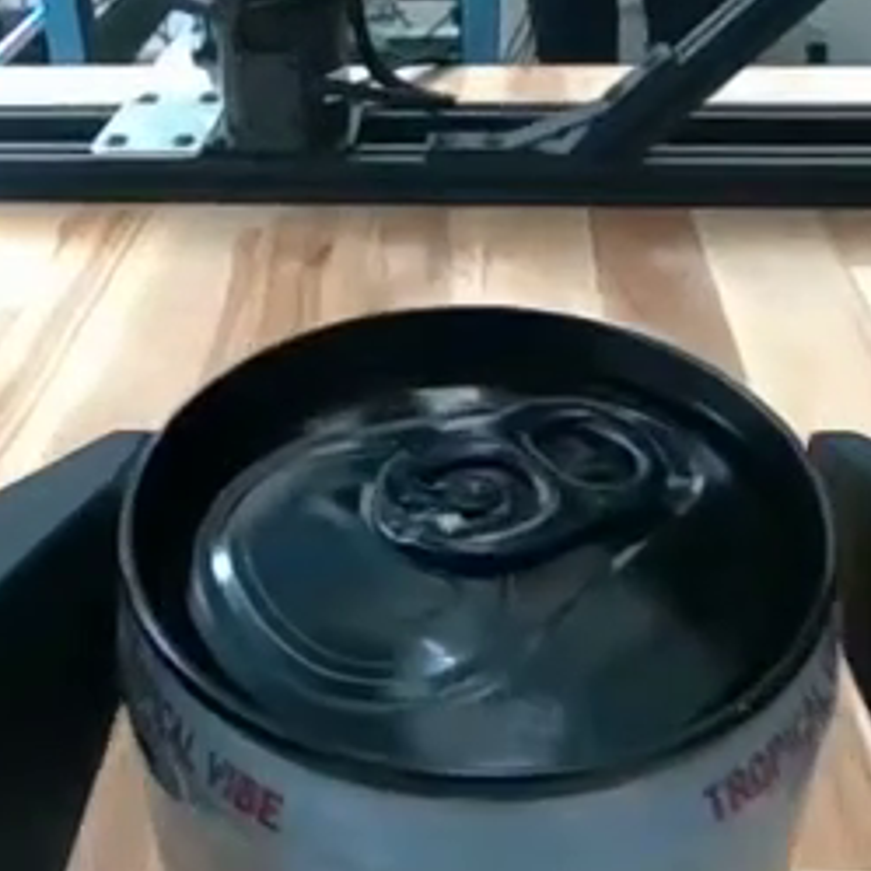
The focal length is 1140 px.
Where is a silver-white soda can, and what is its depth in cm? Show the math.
Position in the image: (477, 641)
Endpoints: (124, 608), (834, 608)
Apparent size = 834 - 124 = 710 px
Actual size ~ 5.3 cm
Depth = focal length * actual size / apparent size = 1140 * 5.3 / 710 = 8.5 cm
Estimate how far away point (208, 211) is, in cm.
49.1
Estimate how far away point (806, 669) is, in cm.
8.2
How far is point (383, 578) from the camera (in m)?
0.093
